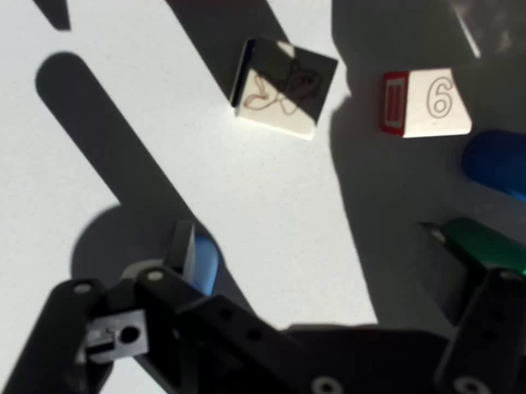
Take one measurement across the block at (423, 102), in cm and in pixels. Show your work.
True size ≈ 2.9 cm
Opposite edges: (422, 70), (426, 136)
Apparent size = sqrt((426 - 422)^2 + (136 - 70)^2) = 66 px
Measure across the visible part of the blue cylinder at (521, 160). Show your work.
True size ≈ 3.0 cm
Opposite edges: (516, 197), (525, 135)
Apparent size = sqrt((525 - 516)^2 + (197 - 135)^2) = 63 px
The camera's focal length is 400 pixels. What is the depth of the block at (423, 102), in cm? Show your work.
Distance = focal length * true size / apparent size = 400 * 2.9 / 66 = 17.6 cm
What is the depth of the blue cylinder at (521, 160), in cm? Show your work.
Distance = focal length * true size / apparent size = 400 * 3.0 / 63 = 19.0 cm
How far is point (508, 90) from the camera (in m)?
0.207
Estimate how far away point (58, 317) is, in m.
0.096
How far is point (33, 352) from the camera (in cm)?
8.5
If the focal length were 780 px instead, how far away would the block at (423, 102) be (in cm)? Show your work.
Distance = focal length * true size / apparent size = 780 * 2.9 / 66 = 34.3 cm
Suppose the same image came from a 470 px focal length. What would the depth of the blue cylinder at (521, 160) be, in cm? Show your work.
Distance = focal length * true size / apparent size = 470 * 3.0 / 63 = 22.4 cm
